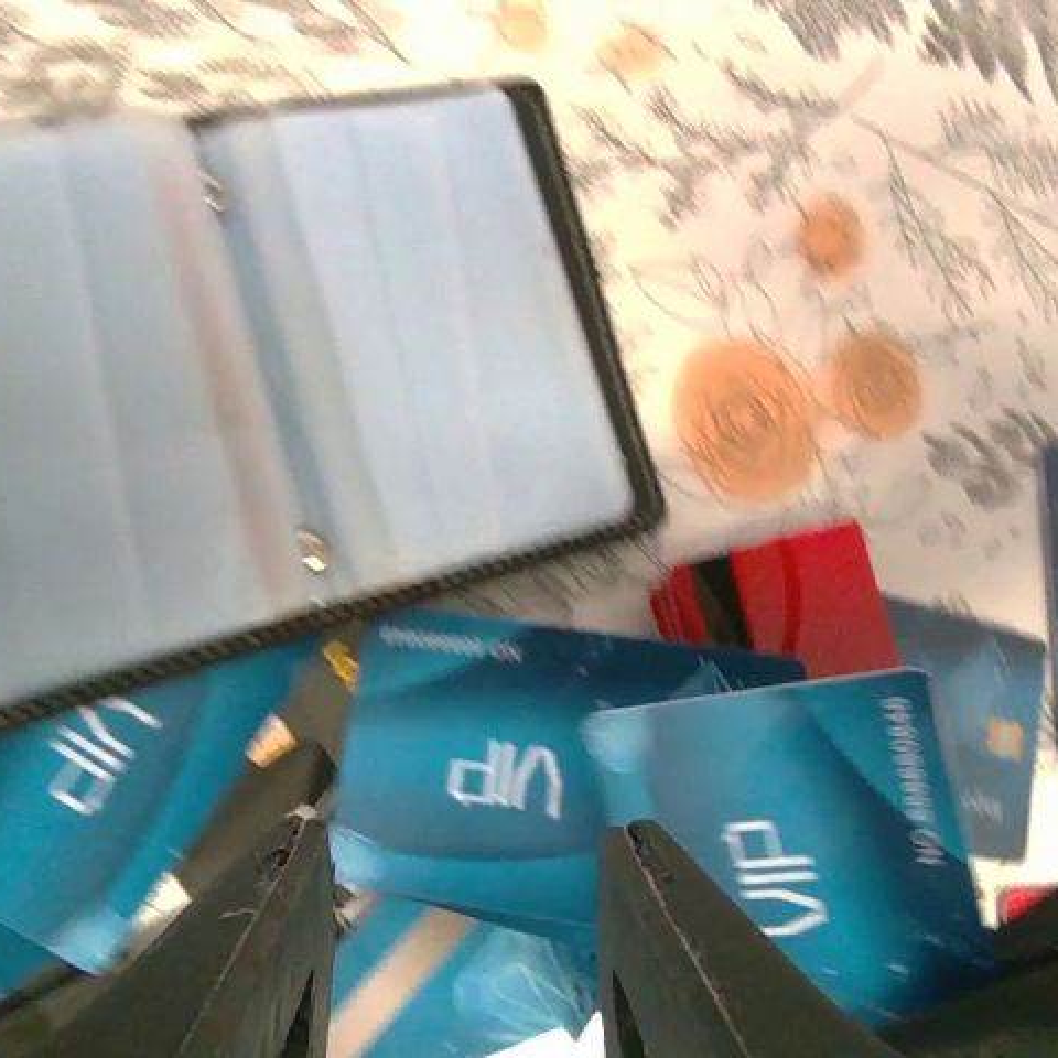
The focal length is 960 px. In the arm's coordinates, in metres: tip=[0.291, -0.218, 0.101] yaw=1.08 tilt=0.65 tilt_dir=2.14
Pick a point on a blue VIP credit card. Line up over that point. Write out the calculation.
Blue VIP credit card: at (981, 662)
Where the gripper would land: (302, 763)
Offset right in the image ≈ 0.168 m
Offset up in the image ≈ 0.016 m
Image right, in the arm's axes = (cos(yaw), sin(yaw)) = (cos(1.08), sin(1.08)) = (0.471, 0.882)
Image up, in the arm's axes = (-sin(yaw), cos(yaw)) = (-0.882, 0.471)
Move = offset right * image right + offset up * image up = 0.168 * (0.471, 0.882) + 0.016 * (-0.882, 0.471) = (0.065, 0.156) m
New position = tip + move = (0.291, -0.218) + (0.065, 0.156) = (0.356, -0.062) m
Length of the move = sqrt(0.065^2 + 0.156^2) = 0.169 m
Lined up before moving (within 0.02 m)? 0.169 >= 0.02, so no
